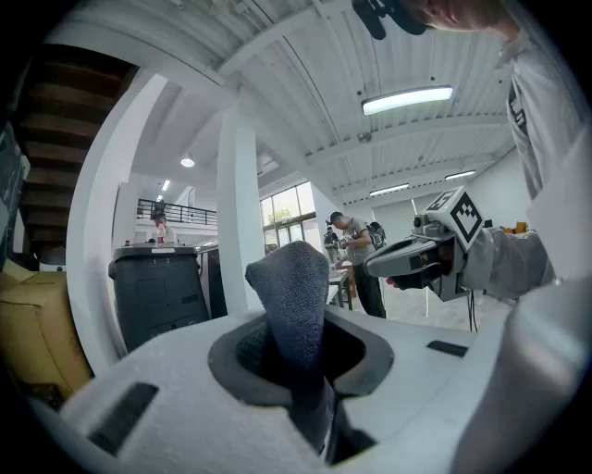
Give me the range from the camera to the dark blue-grey cloth at (288, 287). No need to be exact. Use a full sentence.
The range from the camera to the dark blue-grey cloth at (288, 287) is 8cm.
how far between the dark blue-grey cloth at (288, 287) and the spot at (282, 343)
No need to be exact. Use a full sentence.
The spot at (282, 343) lies at a distance from the dark blue-grey cloth at (288, 287) of about 4cm.
From the camera, how far is the spot at (282, 343)? No need to be exact. Use a full sentence.
The picture puts the spot at (282, 343) at a depth of 8cm.
Depth to the spot at (174, 305), please. No need to be exact. Use a full sentence.
In camera coordinates, the spot at (174, 305) has a depth of 59cm.
From the camera, how far is the spot at (349, 326)? No need to be exact. Use a full sentence.
The distance from the camera to the spot at (349, 326) is 7cm.
